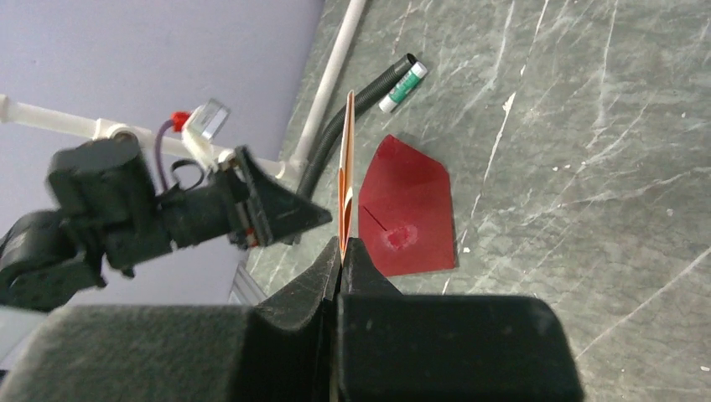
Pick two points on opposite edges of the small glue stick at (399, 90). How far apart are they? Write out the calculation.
Actual span ≈ 8.3 cm
Edges: (382, 110), (423, 65)
Span in pixels = √((423 − 382)² + (110 − 65)²) = 61 px
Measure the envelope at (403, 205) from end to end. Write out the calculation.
Actual span ≈ 17.0 cm
Edges: (400, 141), (408, 273)
Span in pixels = √((408 − 400)² + (273 − 141)²) = 132 px
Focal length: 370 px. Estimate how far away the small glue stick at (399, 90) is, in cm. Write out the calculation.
Distance from the camera = focal length × actual span / span in pixels = 370 × 8.3 / 61 = 50.3 cm
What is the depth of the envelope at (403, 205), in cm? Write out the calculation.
Distance from the camera = focal length × actual span / span in pixels = 370 × 17.0 / 132 = 47.7 cm
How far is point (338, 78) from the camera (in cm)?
65.8
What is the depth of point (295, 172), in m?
0.667
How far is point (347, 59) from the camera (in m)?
0.648
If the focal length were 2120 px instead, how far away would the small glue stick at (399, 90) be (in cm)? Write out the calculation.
Distance from the camera = focal length × actual span / span in pixels = 2120 × 8.3 / 61 = 288.5 cm
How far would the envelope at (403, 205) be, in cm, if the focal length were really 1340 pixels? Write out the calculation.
Distance from the camera = focal length × actual span / span in pixels = 1340 × 17.0 / 132 = 172.6 cm
